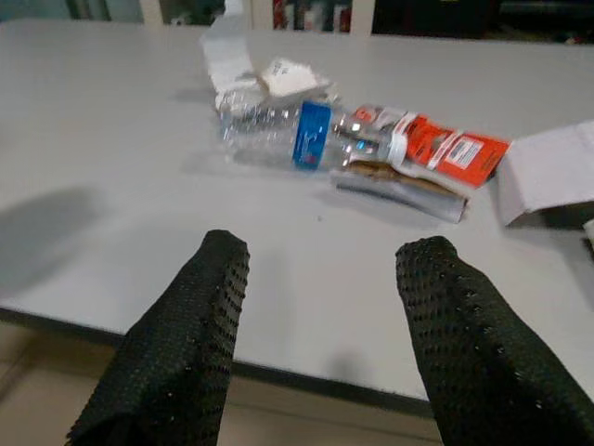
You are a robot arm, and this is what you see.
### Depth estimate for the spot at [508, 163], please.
The camera is 0.272m from the spot at [508, 163].

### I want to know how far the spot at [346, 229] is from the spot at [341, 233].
Close to 0.006m.

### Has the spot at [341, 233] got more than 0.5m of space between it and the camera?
No.

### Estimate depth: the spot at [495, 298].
Looks like 0.069m.

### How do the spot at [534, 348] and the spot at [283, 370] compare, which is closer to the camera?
It looks like the spot at [534, 348] is nearer.

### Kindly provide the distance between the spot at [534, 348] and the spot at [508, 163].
Best guess: 0.250m.

